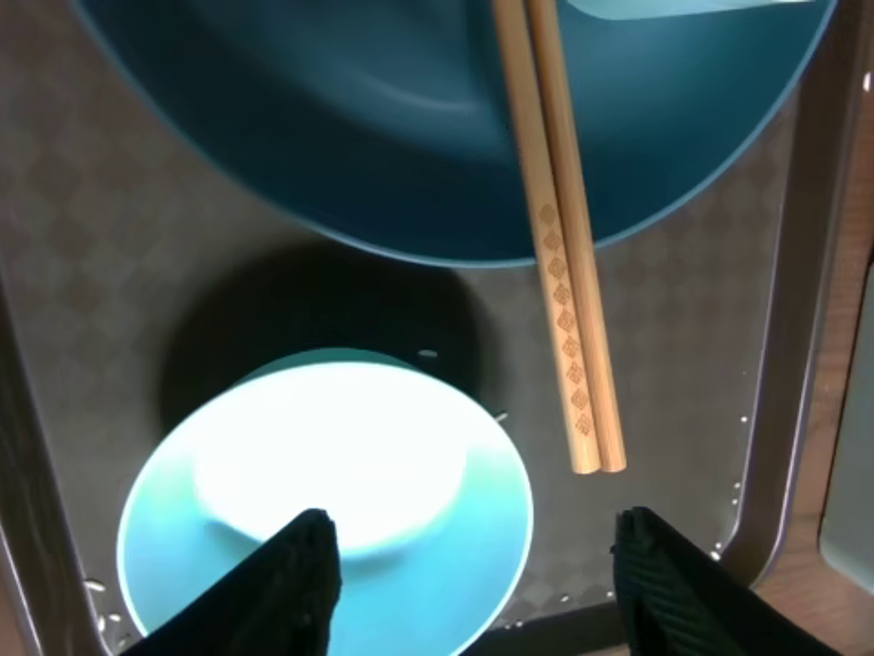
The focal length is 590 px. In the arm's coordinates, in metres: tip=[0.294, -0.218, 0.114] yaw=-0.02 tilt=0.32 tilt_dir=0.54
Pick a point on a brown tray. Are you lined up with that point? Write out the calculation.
Brown tray: at (62, 288)
Spot straight below the gripper: (393, 374)
Gap right in the picture: about -0.092 m
Gap up in the picture: about 0.019 m
Picture right, in the arm's axes = (cos(yaw), sin(yaw)) = (cos(-0.02), sin(-0.02)) = (1.000, -0.020)
Picture up, in the arm's axes = (-sin(yaw), cos(yaw)) = (0.020, 1.000)
Move = gap right * picture right + gap up * picture up = -0.092 * (1.000, -0.020) + 0.019 * (0.020, 1.000) = (-0.092, 0.021) m
New position = tip + move = (0.294, -0.218) + (-0.092, 0.021) = (0.202, -0.197) m
Length of the move = sqrt((-0.092)^2 + 0.021^2) = 0.094 m
Lined up (within 0.02 m)? 0.094 >= 0.02, so no
